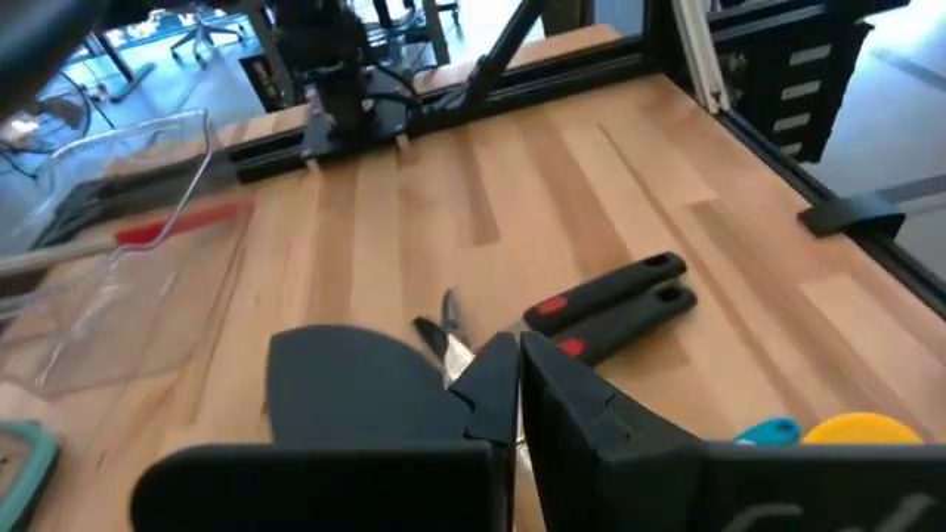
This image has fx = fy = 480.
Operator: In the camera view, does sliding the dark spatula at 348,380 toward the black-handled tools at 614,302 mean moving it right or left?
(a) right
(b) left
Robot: (a) right
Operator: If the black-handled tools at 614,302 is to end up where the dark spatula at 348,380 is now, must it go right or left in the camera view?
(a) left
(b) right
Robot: (a) left
